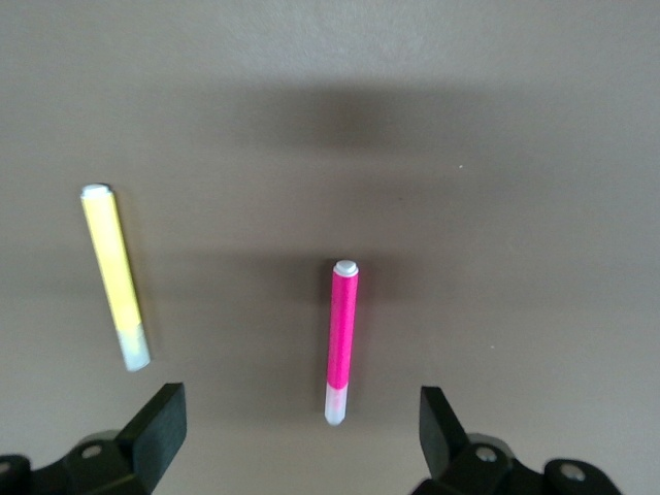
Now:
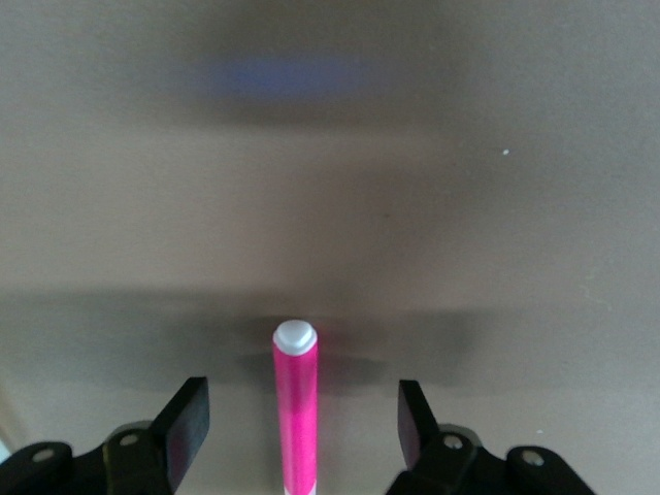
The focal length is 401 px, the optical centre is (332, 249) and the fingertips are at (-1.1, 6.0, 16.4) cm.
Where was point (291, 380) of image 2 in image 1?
[342, 295]
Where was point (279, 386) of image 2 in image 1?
[334, 300]
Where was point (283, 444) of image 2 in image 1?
[331, 345]
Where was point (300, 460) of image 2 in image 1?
[341, 356]
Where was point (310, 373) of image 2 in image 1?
[354, 291]
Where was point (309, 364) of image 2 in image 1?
[354, 285]
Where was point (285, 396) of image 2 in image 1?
[337, 306]
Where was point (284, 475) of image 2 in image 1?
[328, 371]
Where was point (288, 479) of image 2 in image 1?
[331, 372]
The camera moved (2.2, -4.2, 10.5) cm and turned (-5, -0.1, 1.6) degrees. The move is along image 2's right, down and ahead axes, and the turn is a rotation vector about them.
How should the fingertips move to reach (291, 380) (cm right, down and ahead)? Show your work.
In image 1: (342, 295)
Lens distortion: small
Corrected for the turn = (342, 295) rotated by (5, 0.1, -1.6) degrees = (343, 260)
Parallax in y = 260 − 380 = -120 px
Pixels from centre = 260 − 249 = 11 px
Depth = (focal length × move down − pixels from centre × move ahead) / parallax = (401 × (-4.2) − 11 × 10.5) / (-120) = (-1684.2 − 115.5) / (-120) = -1799.7 / (-120) = 15.0 cm
Right of the camera = (x − centre x) × depth / focal length = (291 − 332) × 15.0 / 401 = -1.5 cm
Down from the camera = (y − centre y) × depth / focal length = (380 − 249) × 15.0 / 401 = 4.9 cm
From the fingertips = (right, down, depth) − fingertips = (-1.5, 4.9, 15.0) − (-1.1, 6.0, 16.4) = (-0.4, -1.1, -1.4) cm
Would the fingertips close on that exact spot? maybe
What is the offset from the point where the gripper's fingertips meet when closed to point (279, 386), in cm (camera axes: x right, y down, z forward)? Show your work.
In image 1: (334, 300)
Lens distortion: small
Corrected for the turn = (334, 300) rotated by (5, 0.1, -1.6) degrees = (336, 265)
Parallax in y = 265 − 386 = -121 px
Pixels from centre = 265 − 249 = 16 px
Depth = (focal length × move down − pixels from centre × move ahead) / parallax = (401 × (-4.2) − 16 × 10.5) / (-121) = (-1684.2 − 168) / (-121) = -1852.2 / (-121) = 15.3 cm
Right of the camera = (x − centre x) × depth / focal length = (279 − 332) × 15.3 / 401 = -2.0 cm
Down from the camera = (y − centre y) × depth / focal length = (386 − 249) × 15.3 / 401 = 5.2 cm
From the fingertips = (right, down, depth) − fingertips = (-2.0, 5.2, 15.3) − (-1.1, 6.0, 16.4) = (-0.9, -0.8, -1.1) cm
Would the fingertips close on that exact spot? yes
